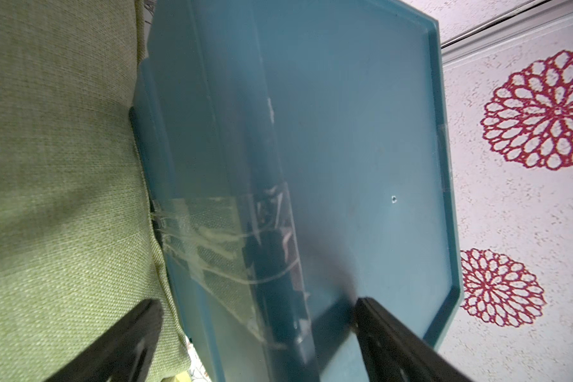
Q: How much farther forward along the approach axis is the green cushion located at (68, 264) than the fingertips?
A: 2.5cm
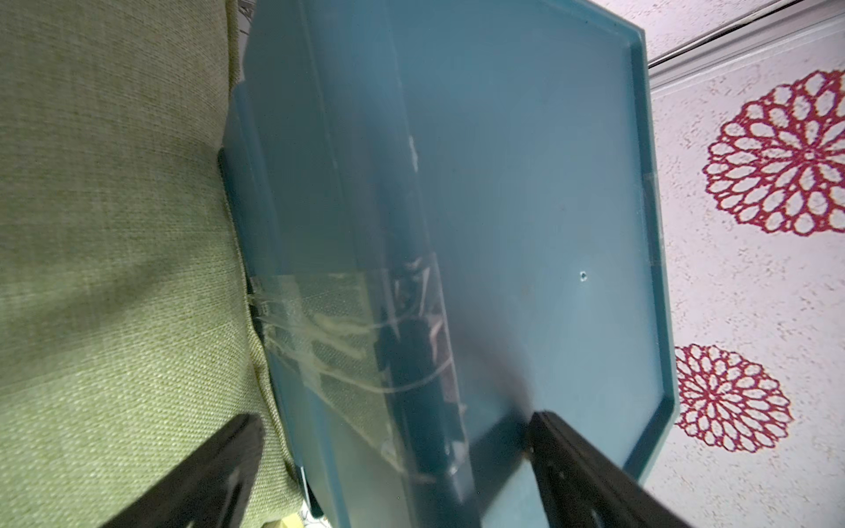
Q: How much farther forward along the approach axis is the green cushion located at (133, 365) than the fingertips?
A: 2.5cm
